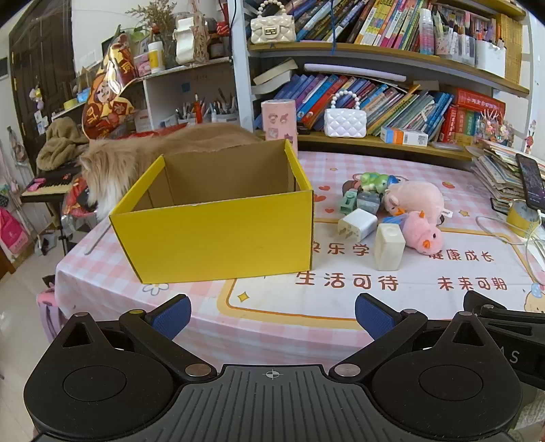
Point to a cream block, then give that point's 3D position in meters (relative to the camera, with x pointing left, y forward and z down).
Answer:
(389, 246), at (-0.143, 0.292, 0.015)

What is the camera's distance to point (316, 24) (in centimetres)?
53.3

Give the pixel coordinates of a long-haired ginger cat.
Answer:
(163, 149)

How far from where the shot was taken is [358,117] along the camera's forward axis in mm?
647

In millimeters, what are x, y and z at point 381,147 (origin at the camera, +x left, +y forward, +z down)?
(-313, 663, -254)

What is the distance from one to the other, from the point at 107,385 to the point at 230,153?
431mm

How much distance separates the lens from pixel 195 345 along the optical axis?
309 mm

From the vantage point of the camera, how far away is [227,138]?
0.563m

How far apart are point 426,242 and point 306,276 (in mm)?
180

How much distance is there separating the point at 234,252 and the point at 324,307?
123 mm

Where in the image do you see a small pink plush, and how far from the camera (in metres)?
[422, 234], 0.319 metres

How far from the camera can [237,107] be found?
2.823 feet

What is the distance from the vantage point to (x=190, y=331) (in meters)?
0.293

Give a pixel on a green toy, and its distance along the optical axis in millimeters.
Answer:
(374,180), 449 millimeters

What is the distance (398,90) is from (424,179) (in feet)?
1.018

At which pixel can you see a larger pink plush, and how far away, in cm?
(417, 197), 36.0 cm

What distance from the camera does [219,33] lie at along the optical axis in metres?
0.633

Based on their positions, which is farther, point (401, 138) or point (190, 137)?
point (401, 138)

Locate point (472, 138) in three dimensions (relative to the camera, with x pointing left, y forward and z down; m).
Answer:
(-0.703, 0.648, -0.340)

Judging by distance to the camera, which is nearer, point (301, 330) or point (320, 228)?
point (301, 330)

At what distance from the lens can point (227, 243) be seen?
290mm

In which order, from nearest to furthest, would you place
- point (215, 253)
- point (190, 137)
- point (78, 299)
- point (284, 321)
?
point (284, 321) → point (215, 253) → point (78, 299) → point (190, 137)

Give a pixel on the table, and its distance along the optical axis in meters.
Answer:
[306,306], 0.284 meters
